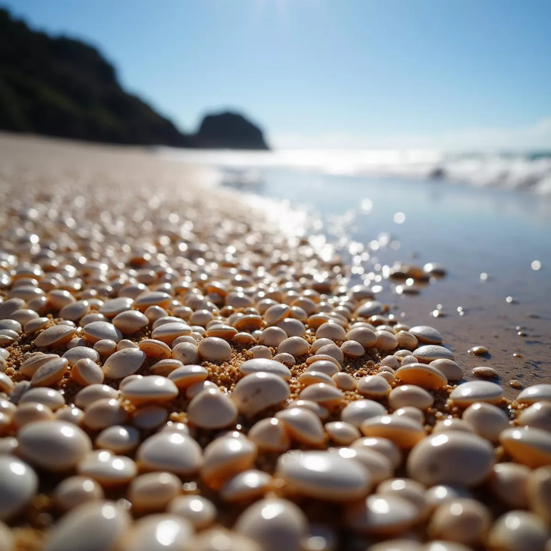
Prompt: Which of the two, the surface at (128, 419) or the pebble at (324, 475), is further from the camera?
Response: the surface at (128, 419)

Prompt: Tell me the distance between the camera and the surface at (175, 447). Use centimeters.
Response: about 13.3 cm

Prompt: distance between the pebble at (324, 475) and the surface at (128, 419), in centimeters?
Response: about 6.0 cm

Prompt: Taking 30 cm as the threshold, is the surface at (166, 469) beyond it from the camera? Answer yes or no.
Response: no

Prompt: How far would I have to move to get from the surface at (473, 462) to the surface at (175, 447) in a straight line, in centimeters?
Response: about 7.2 cm

